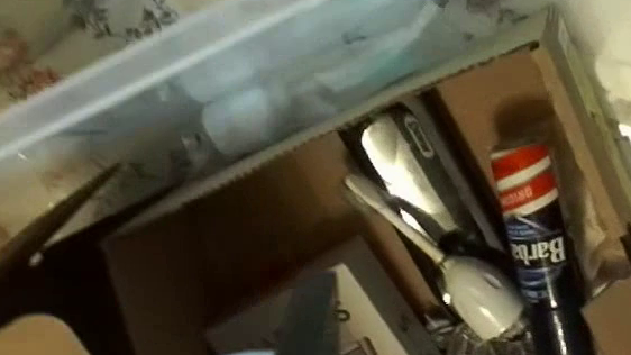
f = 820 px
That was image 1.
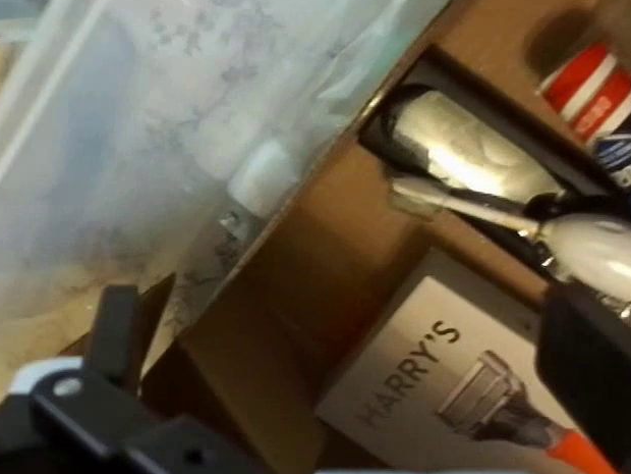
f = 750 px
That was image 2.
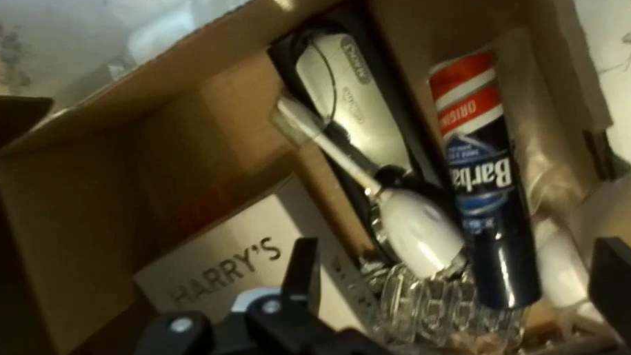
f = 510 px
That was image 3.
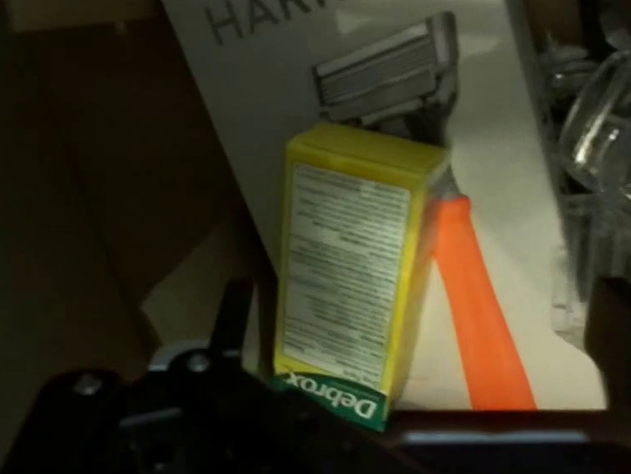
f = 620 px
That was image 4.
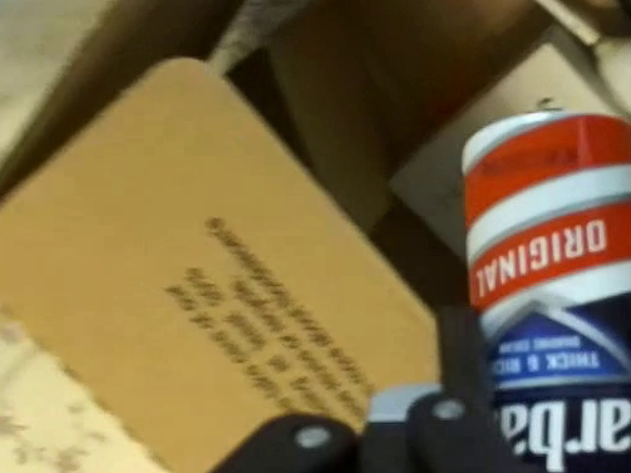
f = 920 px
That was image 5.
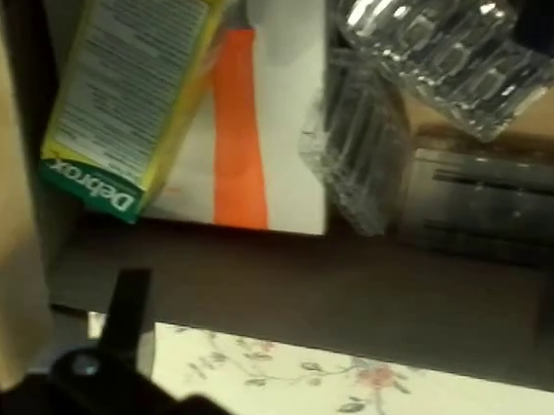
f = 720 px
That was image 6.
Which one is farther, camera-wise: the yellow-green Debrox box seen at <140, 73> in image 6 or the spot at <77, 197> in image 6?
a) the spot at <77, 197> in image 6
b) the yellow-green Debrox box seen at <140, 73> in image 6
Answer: a
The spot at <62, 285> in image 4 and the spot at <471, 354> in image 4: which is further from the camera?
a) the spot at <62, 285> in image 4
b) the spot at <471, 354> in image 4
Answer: a
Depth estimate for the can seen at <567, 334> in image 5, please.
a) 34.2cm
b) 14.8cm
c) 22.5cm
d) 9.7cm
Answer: b
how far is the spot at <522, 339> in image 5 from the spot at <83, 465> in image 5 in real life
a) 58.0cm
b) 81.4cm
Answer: a
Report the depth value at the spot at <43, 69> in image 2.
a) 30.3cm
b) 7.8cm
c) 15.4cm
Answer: c
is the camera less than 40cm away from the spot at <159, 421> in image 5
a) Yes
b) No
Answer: a
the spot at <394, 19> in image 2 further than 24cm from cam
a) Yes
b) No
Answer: a
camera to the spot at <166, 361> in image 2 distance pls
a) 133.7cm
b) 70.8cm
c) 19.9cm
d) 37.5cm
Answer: d
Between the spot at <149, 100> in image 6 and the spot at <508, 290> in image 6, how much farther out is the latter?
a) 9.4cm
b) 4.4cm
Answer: b
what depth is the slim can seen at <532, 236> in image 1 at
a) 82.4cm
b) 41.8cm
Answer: b
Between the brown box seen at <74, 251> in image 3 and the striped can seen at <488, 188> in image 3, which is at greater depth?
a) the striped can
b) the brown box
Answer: b
